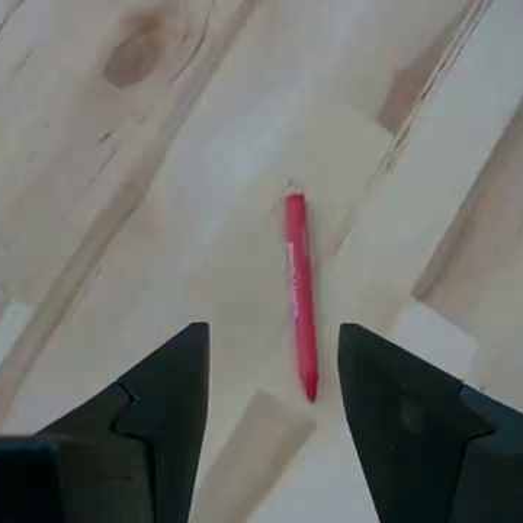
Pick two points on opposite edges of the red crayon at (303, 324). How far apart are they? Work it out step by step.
Actual size: about 9.1 cm
Endpoints: (294, 193), (309, 400)
Size in pixels = sqrt((309 - 294)^2 + (400 - 193)^2) = 208 px
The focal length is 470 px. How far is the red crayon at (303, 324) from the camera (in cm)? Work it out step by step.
Distance from the camera = focal length * actual size / size in pixels = 470 * 9.1 / 208 = 20.6 cm
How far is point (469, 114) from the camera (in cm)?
22.3
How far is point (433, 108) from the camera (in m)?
0.22
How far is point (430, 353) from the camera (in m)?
0.22
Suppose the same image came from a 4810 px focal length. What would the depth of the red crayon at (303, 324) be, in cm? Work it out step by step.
Distance from the camera = focal length * actual size / size in pixels = 4810 * 9.1 / 208 = 210.4 cm
